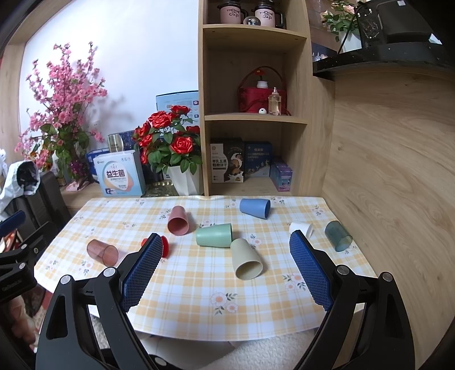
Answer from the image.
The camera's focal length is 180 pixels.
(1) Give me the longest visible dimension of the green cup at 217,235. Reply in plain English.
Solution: Roughly 107 mm at its longest.
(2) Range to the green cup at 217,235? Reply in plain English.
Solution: Its depth is about 493 mm.
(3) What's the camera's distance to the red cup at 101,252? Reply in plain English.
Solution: Close to 389 mm.
